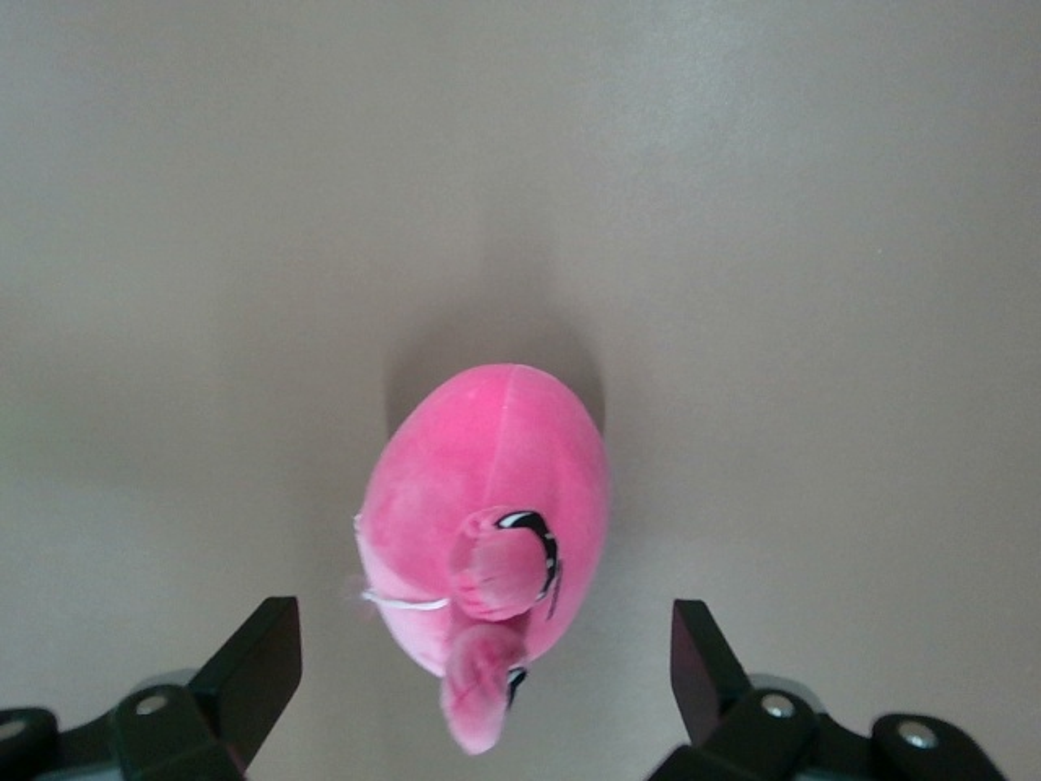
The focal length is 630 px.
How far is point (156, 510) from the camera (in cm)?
51.2
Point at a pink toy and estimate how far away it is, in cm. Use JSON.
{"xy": [482, 521], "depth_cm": 30.1}
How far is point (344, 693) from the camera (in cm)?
52.1
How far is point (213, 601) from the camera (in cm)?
52.3
